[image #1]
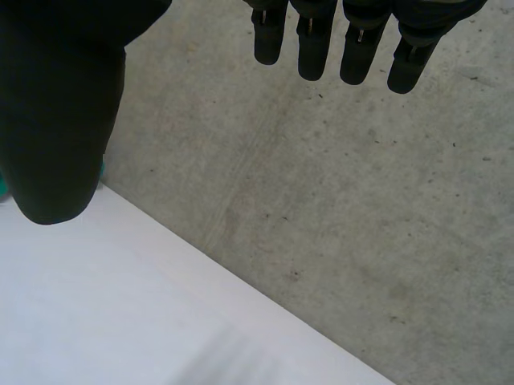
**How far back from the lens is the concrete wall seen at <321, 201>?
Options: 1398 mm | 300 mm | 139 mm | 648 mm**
648 mm

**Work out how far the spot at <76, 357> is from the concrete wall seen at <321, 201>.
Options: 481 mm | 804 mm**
481 mm

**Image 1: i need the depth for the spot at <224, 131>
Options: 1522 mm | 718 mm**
718 mm

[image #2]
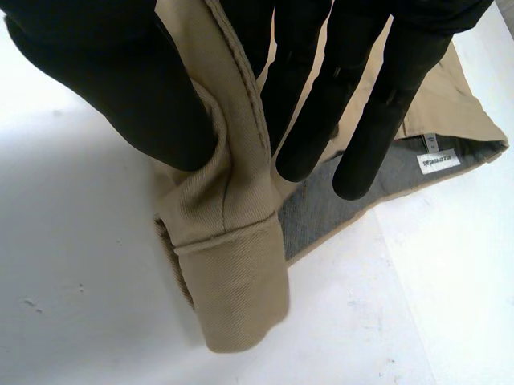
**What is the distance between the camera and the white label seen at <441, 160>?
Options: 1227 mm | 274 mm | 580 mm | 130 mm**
274 mm

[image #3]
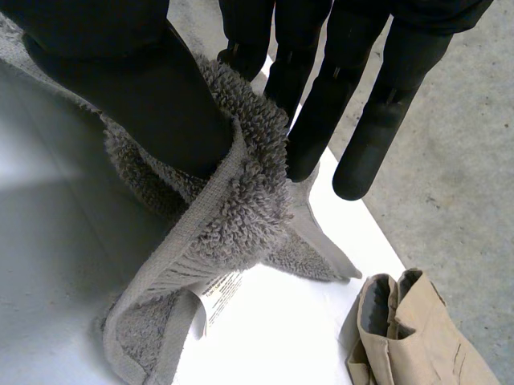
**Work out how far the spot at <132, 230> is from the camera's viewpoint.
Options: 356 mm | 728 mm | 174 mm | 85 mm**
174 mm

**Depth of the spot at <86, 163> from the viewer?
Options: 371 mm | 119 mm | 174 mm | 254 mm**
174 mm

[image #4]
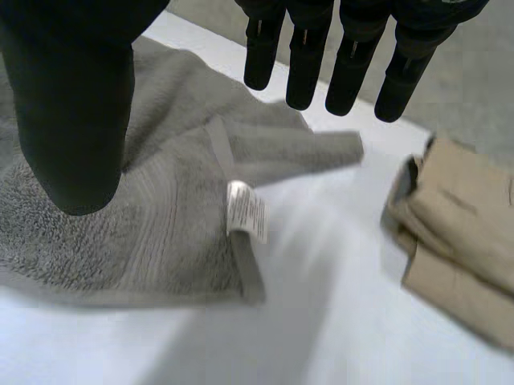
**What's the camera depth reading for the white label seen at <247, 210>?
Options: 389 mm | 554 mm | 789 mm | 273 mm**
273 mm

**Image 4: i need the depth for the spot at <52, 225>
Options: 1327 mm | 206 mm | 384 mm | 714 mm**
206 mm

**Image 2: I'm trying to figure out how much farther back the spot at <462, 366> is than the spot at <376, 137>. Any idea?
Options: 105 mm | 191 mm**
105 mm

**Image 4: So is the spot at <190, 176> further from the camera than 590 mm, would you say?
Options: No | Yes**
No

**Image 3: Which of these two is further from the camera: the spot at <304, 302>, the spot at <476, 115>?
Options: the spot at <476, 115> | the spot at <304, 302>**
the spot at <476, 115>

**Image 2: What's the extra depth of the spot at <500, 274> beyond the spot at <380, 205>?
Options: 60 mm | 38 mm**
60 mm

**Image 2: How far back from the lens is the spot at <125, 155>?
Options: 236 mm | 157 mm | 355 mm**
157 mm

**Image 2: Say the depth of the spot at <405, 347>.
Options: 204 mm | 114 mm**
204 mm

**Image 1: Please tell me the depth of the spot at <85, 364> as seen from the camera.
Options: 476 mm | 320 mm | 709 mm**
320 mm

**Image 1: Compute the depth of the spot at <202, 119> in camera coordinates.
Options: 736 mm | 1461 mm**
736 mm

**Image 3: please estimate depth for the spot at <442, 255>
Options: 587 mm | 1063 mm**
587 mm

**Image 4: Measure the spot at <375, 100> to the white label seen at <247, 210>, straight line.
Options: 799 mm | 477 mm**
477 mm

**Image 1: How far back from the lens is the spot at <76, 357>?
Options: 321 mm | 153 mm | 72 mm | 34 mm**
321 mm

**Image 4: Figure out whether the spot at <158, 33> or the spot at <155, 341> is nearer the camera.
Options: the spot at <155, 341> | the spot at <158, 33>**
the spot at <155, 341>

